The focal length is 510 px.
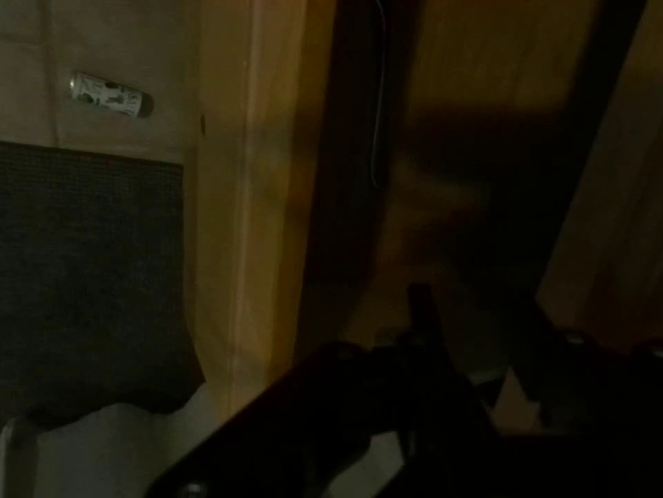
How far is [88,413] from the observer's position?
1.087 m

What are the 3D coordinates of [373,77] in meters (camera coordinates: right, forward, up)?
(0.028, 0.334, 0.113)

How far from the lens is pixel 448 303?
15.11 inches

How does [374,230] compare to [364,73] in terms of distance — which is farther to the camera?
[374,230]

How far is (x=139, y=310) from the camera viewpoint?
102.9 centimetres

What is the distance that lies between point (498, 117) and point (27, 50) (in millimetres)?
730

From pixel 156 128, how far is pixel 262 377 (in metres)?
0.772

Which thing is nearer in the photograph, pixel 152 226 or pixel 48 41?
pixel 48 41

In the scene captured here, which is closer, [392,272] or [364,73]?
[364,73]

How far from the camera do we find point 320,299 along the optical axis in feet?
1.209

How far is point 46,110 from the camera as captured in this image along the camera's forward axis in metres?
0.832

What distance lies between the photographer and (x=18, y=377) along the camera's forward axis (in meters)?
1.004

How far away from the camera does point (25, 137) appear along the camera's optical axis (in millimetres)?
839

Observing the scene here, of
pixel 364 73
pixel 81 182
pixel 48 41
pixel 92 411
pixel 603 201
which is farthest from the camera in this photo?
pixel 92 411

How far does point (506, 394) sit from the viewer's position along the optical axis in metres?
0.282

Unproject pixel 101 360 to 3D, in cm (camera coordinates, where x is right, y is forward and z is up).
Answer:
(-45.1, 104.7, -22.1)

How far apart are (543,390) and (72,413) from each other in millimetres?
1145

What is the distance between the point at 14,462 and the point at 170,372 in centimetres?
29.4

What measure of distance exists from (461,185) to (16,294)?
853 mm

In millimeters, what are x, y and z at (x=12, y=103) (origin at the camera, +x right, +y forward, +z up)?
(-477, 815, 219)

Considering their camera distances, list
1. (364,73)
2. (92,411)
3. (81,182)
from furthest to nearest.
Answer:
(92,411), (81,182), (364,73)

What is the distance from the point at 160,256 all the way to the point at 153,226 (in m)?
0.064

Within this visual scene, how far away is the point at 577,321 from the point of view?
210 mm
